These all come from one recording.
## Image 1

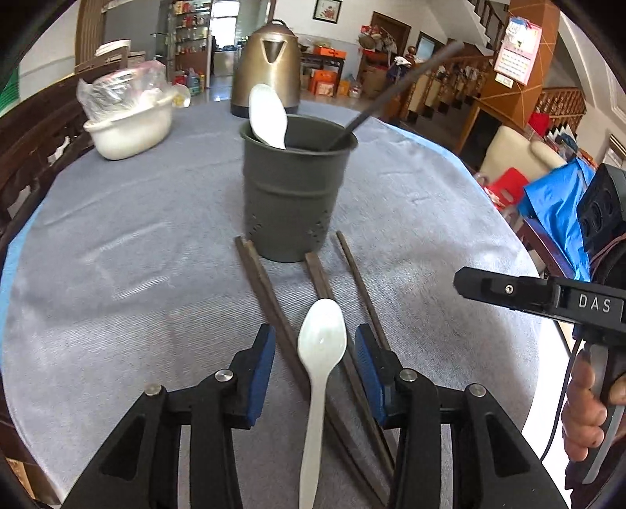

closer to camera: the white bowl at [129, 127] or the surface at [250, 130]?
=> The surface at [250, 130]
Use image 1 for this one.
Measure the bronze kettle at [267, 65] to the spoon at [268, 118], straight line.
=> Around 13.2 inches
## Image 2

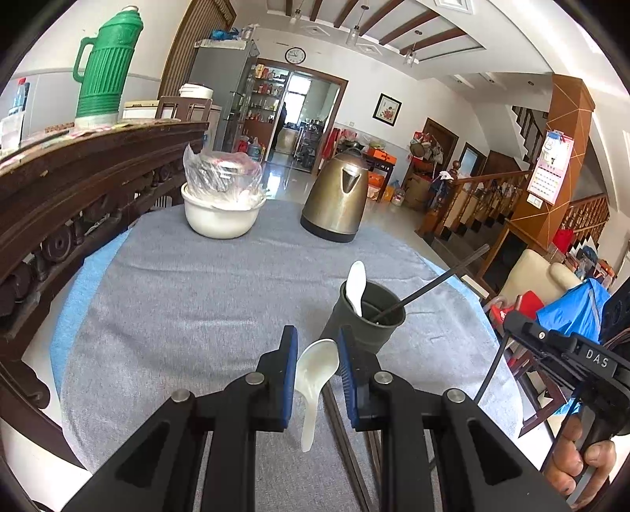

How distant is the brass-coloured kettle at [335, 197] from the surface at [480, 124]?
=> Around 235.9 inches
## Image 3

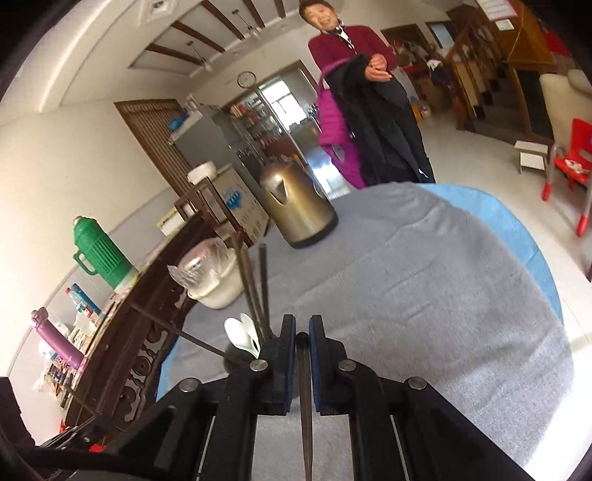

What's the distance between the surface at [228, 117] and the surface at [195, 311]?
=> Around 132.9 inches
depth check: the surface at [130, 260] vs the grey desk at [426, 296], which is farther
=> The surface at [130, 260]
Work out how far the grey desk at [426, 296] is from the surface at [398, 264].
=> Around 3.6 inches
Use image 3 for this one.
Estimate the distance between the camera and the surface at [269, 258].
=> Around 25.8 inches
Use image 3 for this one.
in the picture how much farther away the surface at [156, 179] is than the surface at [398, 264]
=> Around 65.1 inches
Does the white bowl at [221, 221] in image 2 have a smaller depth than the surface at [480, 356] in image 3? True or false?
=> False
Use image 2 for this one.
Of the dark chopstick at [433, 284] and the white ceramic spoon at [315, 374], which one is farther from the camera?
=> The dark chopstick
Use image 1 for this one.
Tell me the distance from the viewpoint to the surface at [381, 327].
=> Around 7.0 inches
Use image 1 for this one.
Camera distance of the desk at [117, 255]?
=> Around 6.9 inches
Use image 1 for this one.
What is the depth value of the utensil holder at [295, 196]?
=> Around 5.8 inches
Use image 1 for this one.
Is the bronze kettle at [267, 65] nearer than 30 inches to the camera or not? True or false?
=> True
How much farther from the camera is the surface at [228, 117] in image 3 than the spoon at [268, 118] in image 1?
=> 108.4 inches
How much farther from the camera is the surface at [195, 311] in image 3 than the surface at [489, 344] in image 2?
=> 9.6 inches
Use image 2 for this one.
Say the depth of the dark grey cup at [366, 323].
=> Around 9.1 inches
